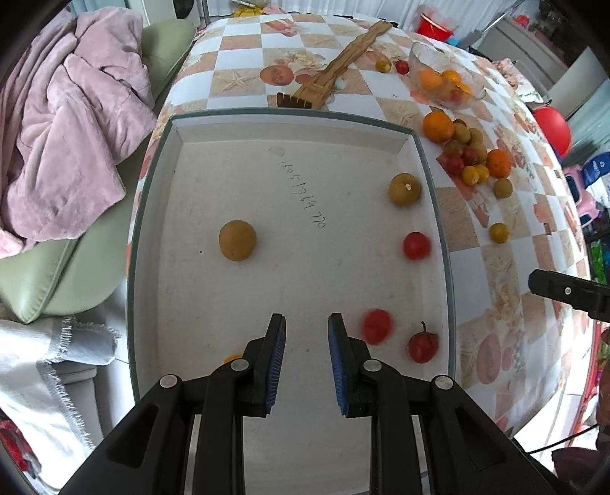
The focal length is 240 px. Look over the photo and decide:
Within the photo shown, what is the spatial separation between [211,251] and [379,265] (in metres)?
0.121

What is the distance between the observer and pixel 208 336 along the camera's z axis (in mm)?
141

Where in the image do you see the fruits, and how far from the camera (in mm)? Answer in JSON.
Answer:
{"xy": [468, 151], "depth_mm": 197}

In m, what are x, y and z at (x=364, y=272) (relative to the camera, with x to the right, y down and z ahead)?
(0.041, 0.009, 0.165)

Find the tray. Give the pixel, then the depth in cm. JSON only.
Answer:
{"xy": [159, 213], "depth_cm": 14.6}

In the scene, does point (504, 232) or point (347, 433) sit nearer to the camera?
point (347, 433)

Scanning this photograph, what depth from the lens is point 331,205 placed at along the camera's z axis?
174mm

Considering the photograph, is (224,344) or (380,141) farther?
(380,141)

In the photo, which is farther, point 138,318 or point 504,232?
point 504,232

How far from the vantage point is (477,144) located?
0.652 ft

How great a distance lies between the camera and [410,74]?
227 millimetres

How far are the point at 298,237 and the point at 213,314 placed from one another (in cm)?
7.9

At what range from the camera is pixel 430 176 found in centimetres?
16.1

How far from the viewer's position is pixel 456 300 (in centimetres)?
17.6

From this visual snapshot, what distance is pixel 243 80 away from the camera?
20.8cm

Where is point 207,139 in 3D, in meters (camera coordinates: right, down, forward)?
(-0.087, -0.105, 0.173)

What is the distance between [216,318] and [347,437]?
130 mm

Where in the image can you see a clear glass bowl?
(418, 56)

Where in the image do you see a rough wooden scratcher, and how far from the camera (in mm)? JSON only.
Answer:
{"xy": [335, 72], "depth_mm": 220}

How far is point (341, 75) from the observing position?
228 millimetres

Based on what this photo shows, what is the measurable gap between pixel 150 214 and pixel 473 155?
0.312m
